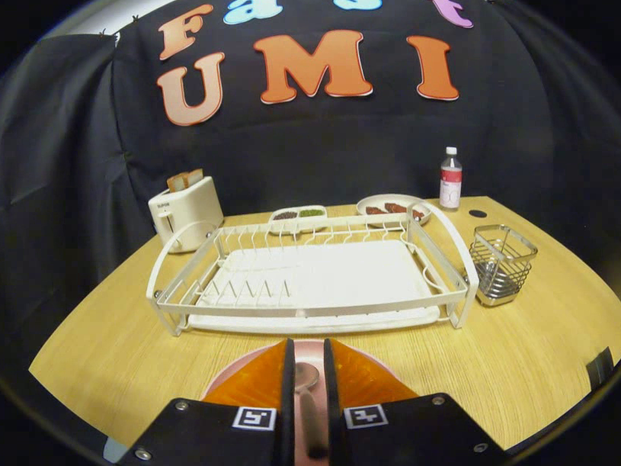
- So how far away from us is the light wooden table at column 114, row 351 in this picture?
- 0.234 metres
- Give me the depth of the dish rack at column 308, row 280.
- 0.391 metres
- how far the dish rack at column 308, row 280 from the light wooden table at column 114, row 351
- 0.339 metres
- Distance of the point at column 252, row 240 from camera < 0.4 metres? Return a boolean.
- false
